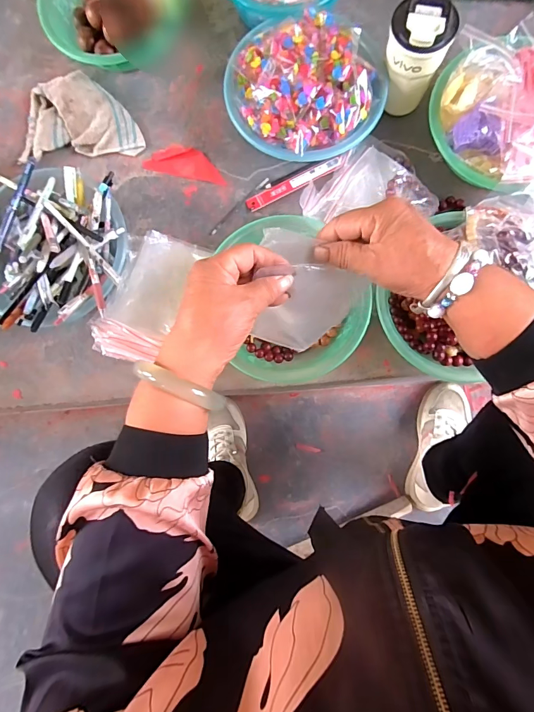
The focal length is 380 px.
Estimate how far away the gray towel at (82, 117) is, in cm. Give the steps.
Opposite edges: (25, 141), (145, 141)
Actual size ~ 20.3 cm
Size in pixels = 145 - 25 = 120 px
Distance from the camera = focal length * actual size / size in pixels = 380 * 20.3 / 120 = 64.3 cm
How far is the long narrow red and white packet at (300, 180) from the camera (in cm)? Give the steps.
Opposite edges: (246, 207), (344, 157)
Actual size ~ 18.0 cm
Size in pixels = sqrt((344 - 246)**2 + (207 - 157)**2) = 110 px
Distance from the camera = focal length * actual size / size in pixels = 380 * 18.0 / 110 = 62.2 cm
